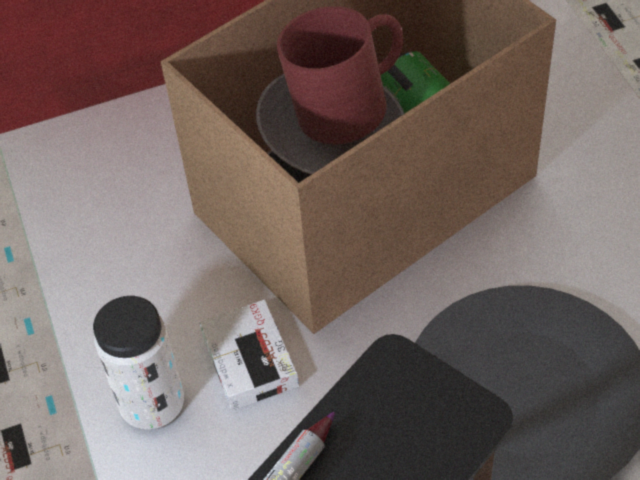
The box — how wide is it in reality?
around 0.067m
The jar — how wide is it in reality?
around 0.059m
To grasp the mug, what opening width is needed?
around 0.096m
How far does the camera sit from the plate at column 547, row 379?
around 1.150m
